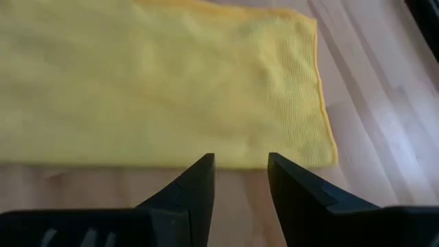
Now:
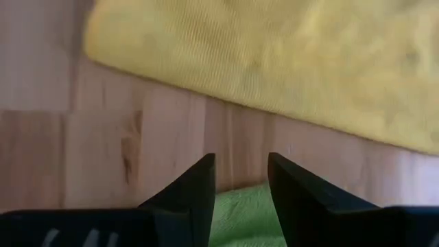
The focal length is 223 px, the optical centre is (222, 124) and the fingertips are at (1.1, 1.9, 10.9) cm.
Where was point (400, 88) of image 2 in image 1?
[257, 109]
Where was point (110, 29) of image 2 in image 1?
out of view
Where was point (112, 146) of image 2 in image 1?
out of view
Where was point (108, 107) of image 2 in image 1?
out of view
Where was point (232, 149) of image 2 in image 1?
out of view
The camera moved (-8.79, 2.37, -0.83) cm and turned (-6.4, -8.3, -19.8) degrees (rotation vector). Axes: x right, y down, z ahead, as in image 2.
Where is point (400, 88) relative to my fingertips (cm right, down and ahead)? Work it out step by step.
Same point in image 1: (257, 109)
Lens distortion: small
Without the rotation = (257, 109) rotated by (6.4, 8.3, 19.8) degrees = (299, 102)
Disparity in x = 299 - 400 = -101 px
Pixels from centre = 299 - 222 = 77 px
Depth = (focal length * move right - pixels from centre * move ahead) / disparity = (223 * (-8.79) - 77 * (-0.83)) / (-101) = (-1960.17 - (-63.91)) / (-101) = -1896.26 / (-101) = 18.8 cm
Right of the camera: about 15.2 cm
Down from the camera: about -3.1 cm
Offset = (right, down, depth) - fingertips = (15.2, -3.1, 18.8) - (1.1, 1.9, 10.9) = (14.1, -5.0, 7.9) cm
Between the fingers? no
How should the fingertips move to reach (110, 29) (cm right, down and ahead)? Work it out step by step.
Same point in image 1: out of view, so can't triangulate
Depth: about 15.7 cm
Right of the camera: about -8.0 cm
Down from the camera: about -6.8 cm
Offset = (right, down, depth) - fingertips = (-8.0, -6.8, 15.7) - (1.1, 1.9, 10.9) = (-9.1, -8.7, 4.8) cm
Between the fingers? no
